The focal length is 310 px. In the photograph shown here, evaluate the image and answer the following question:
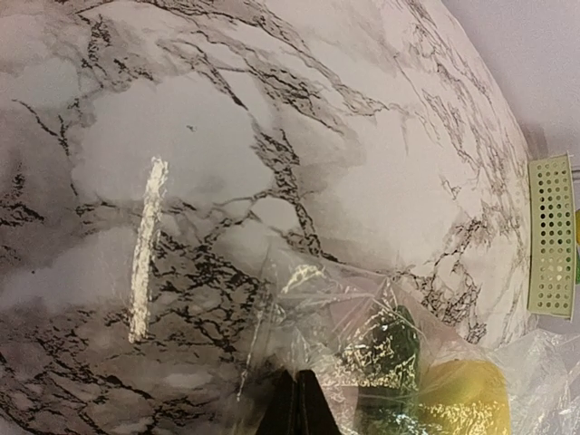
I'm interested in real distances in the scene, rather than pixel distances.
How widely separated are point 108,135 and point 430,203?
157 mm

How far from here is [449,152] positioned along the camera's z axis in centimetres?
18.6

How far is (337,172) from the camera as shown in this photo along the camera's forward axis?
4.53 inches

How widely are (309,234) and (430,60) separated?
172 mm

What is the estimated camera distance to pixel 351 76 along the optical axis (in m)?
0.125

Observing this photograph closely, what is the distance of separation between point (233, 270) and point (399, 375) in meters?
0.093

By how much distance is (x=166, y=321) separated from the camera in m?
0.073

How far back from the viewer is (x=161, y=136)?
74 millimetres

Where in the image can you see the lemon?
(467, 399)

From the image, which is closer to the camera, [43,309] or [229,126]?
[43,309]

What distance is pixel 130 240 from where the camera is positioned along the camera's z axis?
2.71 inches

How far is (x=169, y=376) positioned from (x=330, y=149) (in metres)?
0.095

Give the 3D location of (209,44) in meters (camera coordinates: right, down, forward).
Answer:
(-0.027, -0.057, 0.083)

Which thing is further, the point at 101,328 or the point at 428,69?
the point at 428,69

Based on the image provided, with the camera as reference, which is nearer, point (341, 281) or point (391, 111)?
point (341, 281)

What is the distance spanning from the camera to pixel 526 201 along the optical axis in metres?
0.395

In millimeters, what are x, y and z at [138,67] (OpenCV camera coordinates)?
(-44, -43, 70)

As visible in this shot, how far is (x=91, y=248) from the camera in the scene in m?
0.063
